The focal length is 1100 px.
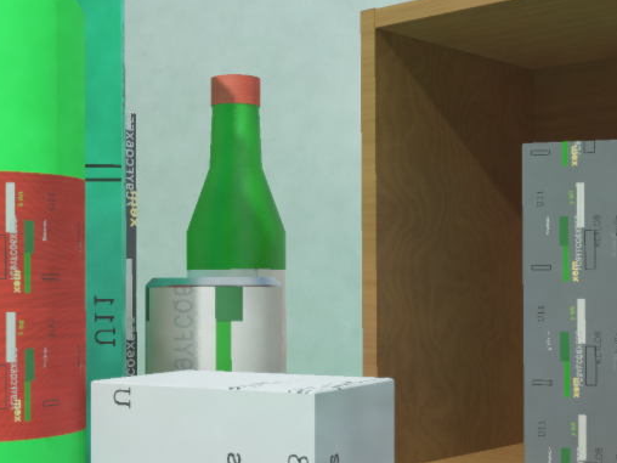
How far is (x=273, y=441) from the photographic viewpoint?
44.8 cm

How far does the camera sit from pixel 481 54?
63.2 cm

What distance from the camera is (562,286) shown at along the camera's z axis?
541 mm

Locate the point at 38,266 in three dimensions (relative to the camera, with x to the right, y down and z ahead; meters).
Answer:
(-0.117, 0.015, 0.480)

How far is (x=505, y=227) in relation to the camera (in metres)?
0.649

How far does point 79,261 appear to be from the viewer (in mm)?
505

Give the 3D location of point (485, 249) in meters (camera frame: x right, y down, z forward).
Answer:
(0.102, 0.011, 0.633)

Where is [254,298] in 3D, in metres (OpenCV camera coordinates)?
(-0.028, 0.035, 0.573)

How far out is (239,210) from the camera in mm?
645

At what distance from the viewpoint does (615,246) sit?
1.755 ft

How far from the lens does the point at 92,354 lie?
56.9 centimetres

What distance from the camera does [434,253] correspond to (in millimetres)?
597
